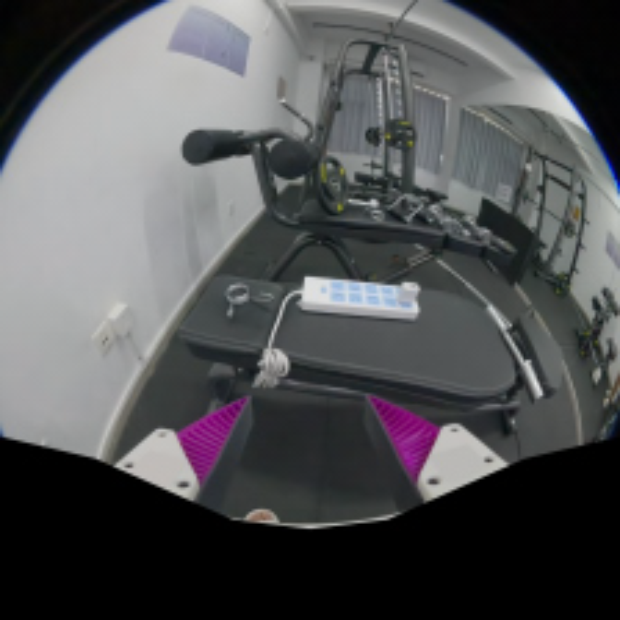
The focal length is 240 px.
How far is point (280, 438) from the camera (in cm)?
77.6
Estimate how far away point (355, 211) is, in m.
1.006
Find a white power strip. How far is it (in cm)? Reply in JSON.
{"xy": [355, 294], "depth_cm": 59.8}
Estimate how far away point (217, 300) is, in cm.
59.3
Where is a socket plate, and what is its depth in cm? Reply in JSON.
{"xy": [112, 333], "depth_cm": 63.6}
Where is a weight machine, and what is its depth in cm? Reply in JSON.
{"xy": [402, 134], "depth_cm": 160.3}
